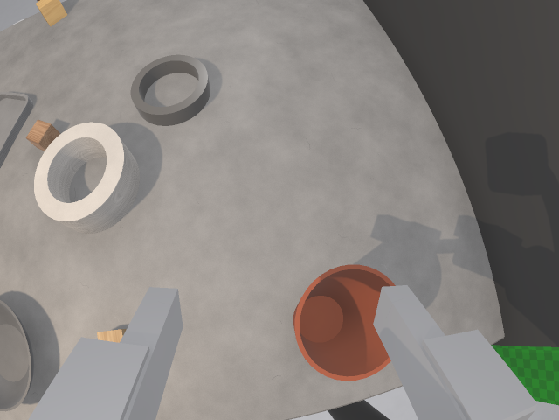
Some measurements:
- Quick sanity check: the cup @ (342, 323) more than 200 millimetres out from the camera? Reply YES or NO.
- YES
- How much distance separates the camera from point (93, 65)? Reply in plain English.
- The distance from the camera to point (93, 65) is 380 millimetres.
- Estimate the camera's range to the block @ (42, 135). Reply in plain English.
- Looking through the camera, the block @ (42, 135) is about 305 millimetres away.
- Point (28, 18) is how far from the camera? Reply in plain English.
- The z-distance from the camera to point (28, 18) is 428 millimetres.
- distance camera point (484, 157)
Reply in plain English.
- Along the camera's viewing axis, point (484, 157) is 302 millimetres out.
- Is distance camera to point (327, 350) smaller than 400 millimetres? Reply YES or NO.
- YES
